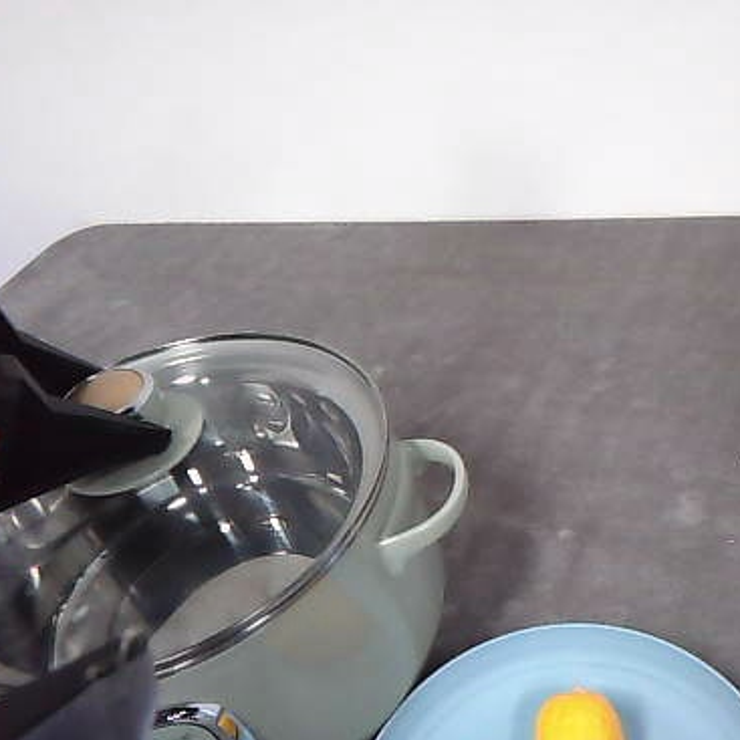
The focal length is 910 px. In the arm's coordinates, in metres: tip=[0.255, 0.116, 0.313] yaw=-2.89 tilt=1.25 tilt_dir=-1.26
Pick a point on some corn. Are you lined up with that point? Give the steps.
Corn: pixel (577, 724)
Going straight down, the gripper lands: below the image
Offset right in the image ≈ 0.005 m
Offset up in the image ≈ 0.158 m
Image right, in the arm's axes = (cos(yaw), sin(yaw)) = (cos(-2.89), sin(-2.89)) = (-0.969, -0.249)
Image up, in the arm's axes = (-sin(yaw), cos(yaw)) = (0.249, -0.969)
Move = offset right × image right + offset up × image up = 0.005 × (-0.969, -0.249) + 0.158 × (0.249, -0.969) = (0.034, -0.154) m
Target = tip + move = (0.255, 0.116) + (0.034, -0.154) = (0.289, -0.038) m
Distance to move = √(0.034² + (-0.154)²) = 0.158 m
Lined up (within 0.02 m)? 0.158 ≥ 0.02, so no
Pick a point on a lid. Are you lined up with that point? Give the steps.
Lid: pixel (180, 549)
Going straight down, the gripper lands: below the image
Offset right in the image ≈ -0.209 m
Offset up in the image ≈ 0.286 m
Image right, in the arm's axes = (cos(yaw), sin(yaw)) = (cos(-2.89), sin(-2.89)) = (-0.969, -0.249)
Image up, in the arm's axes = (-sin(yaw), cos(yaw)) = (0.249, -0.969)
Move = offset right × image right + offset up × image up = -0.209 × (-0.969, -0.249) + 0.286 × (0.249, -0.969) = (0.274, -0.225) m
Target = tip + move = (0.255, 0.116) + (0.274, -0.225) = (0.529, -0.109) m
Distance to move = √(0.274² + (-0.225)²) = 0.355 m
Lined up (within 0.02 m)? 0.355 ≥ 0.02, so no
